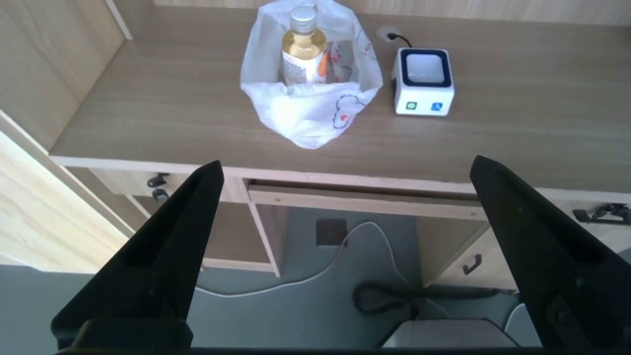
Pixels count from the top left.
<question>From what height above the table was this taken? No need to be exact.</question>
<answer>17 in</answer>
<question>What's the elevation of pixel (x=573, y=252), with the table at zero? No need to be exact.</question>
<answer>14 in</answer>
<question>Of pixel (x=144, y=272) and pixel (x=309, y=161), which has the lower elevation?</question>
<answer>pixel (x=309, y=161)</answer>
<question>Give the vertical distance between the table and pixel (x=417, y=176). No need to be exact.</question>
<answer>0 in</answer>
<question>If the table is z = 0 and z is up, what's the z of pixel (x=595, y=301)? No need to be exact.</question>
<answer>14 in</answer>
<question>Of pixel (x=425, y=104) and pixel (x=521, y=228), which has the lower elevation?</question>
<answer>pixel (x=425, y=104)</answer>
